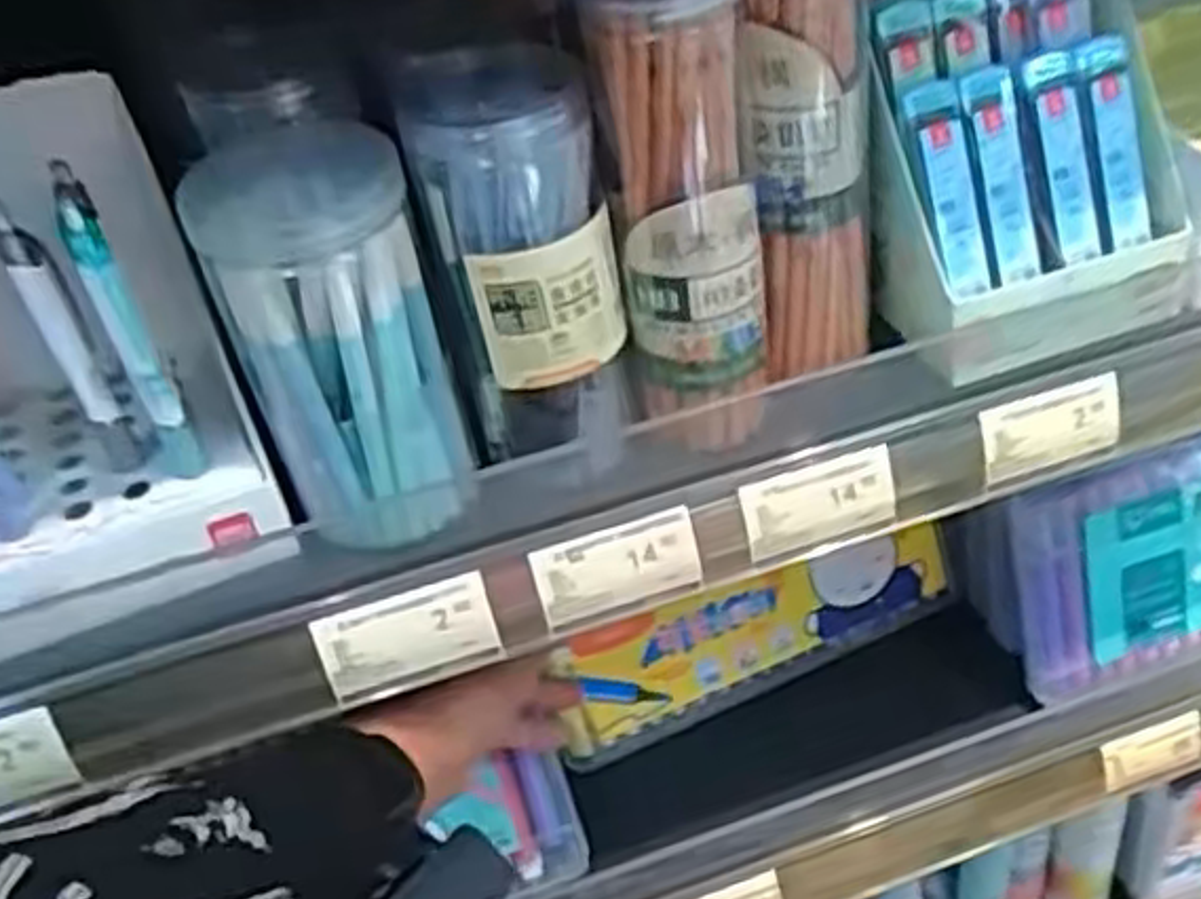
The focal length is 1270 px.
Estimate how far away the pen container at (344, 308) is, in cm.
46.7
